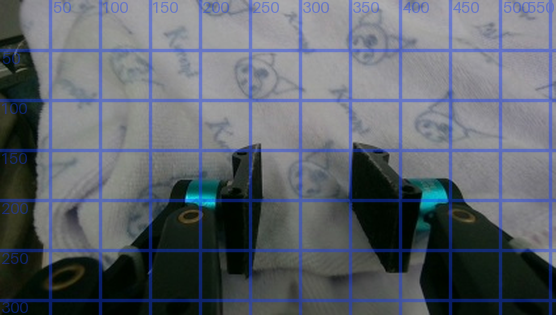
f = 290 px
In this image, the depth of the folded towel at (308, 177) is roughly 12.2 cm.
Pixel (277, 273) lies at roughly 10.0 cm from the camera.
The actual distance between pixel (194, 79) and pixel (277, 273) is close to 11.0 cm.
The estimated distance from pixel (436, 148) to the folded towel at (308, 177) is 5.4 cm.
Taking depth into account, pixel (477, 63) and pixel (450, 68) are 1.2 cm apart.
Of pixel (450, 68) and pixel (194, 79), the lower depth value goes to pixel (450, 68).
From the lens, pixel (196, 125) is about 13.4 cm away.
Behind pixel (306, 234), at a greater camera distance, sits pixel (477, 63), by 2.5 cm.
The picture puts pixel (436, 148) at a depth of 11.7 cm.
